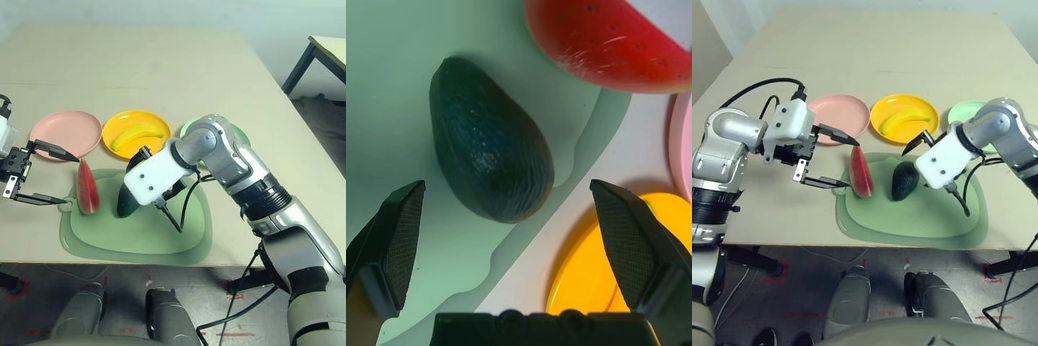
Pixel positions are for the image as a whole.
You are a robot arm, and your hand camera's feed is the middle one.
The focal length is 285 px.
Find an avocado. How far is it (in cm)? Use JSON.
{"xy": [489, 148], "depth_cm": 14.8}
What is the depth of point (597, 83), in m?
0.194
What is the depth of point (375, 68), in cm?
15.3
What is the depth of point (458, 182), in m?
0.166
